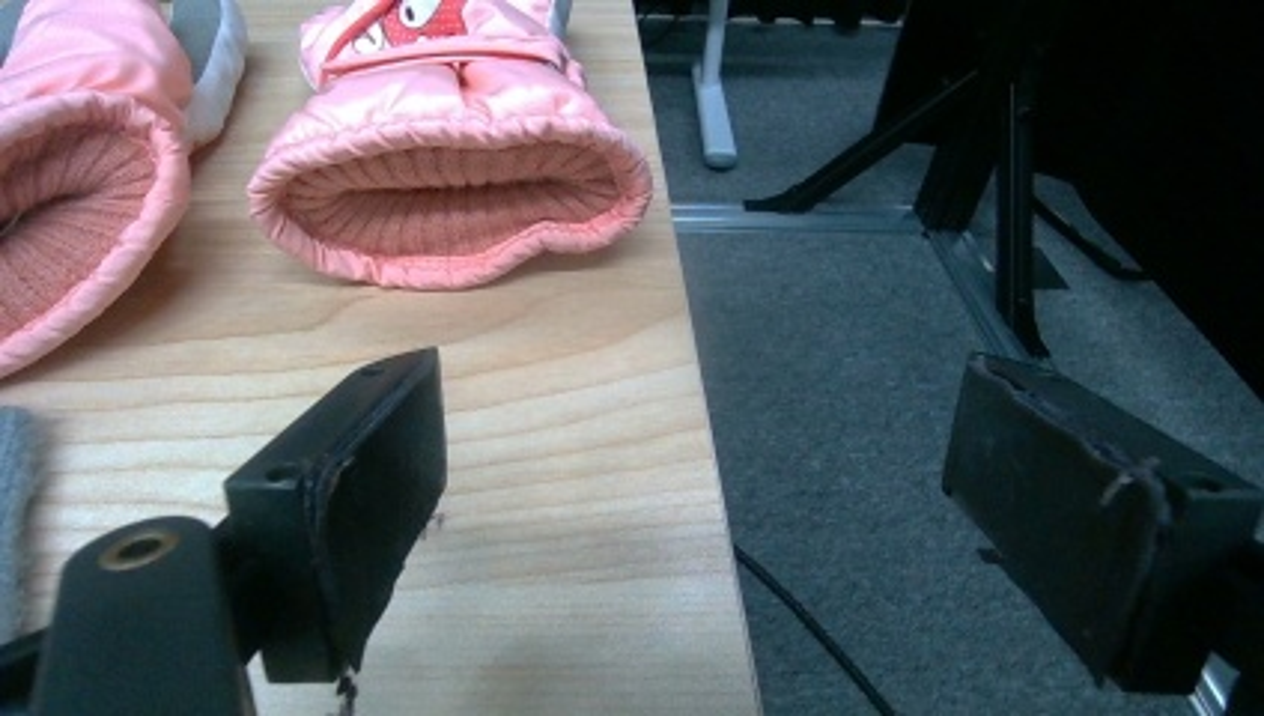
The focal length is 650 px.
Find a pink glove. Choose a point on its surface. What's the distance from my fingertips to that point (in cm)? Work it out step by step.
Where the fingertips would meet: pixel (682, 395), depth ≈ 11.2 cm
Pink glove: pixel (448, 165), depth ≈ 15.9 cm
Ahead = object depth − fingertip depth = 15.9 − 11.2 = 4.7 cm
Right of the fingertips ≈ -5.4 cm
Down from the fingertips ≈ -5.4 cm
Straight-line distance = √(ahead² + right² + down²) = √(4.7² + (-5.4)² + (-5.4)²) = 9.0 cm
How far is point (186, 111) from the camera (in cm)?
20.5
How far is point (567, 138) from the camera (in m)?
0.156
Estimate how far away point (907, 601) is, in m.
0.754
